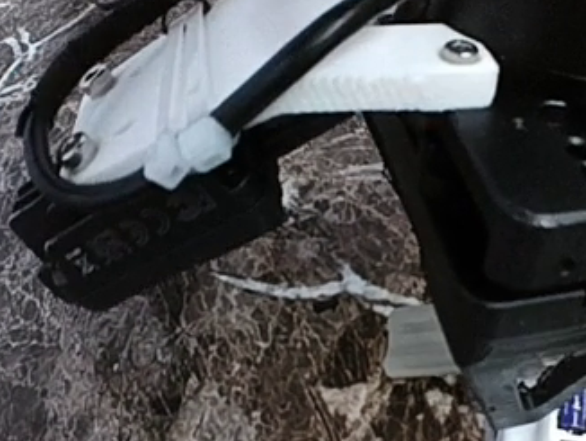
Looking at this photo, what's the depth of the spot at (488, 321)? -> Roughly 0.086 meters.
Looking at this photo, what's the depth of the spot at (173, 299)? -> Roughly 0.210 meters.
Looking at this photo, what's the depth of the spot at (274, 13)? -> Roughly 0.098 meters.
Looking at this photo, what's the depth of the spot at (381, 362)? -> Roughly 0.189 meters.
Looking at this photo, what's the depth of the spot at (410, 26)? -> Roughly 0.095 meters.
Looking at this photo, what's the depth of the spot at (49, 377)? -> Roughly 0.197 meters.
